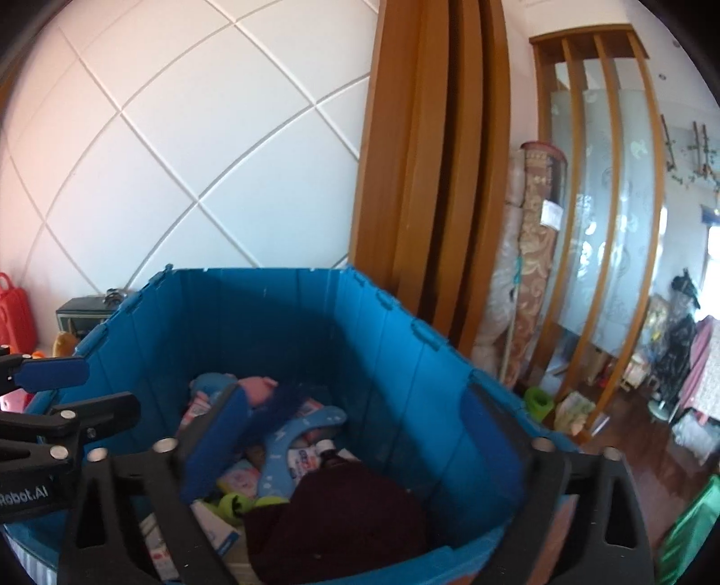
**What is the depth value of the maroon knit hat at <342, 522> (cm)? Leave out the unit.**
19.6

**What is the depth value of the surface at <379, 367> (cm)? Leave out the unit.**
39.8

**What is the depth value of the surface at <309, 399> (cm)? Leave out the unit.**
52.3

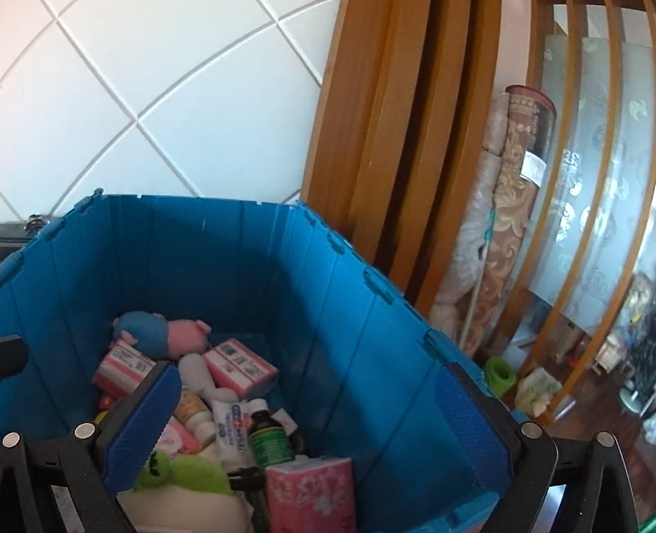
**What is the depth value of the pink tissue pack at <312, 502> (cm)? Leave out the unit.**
22.4

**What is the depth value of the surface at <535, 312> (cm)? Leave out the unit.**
112.3

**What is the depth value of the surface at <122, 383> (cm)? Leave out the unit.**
33.8

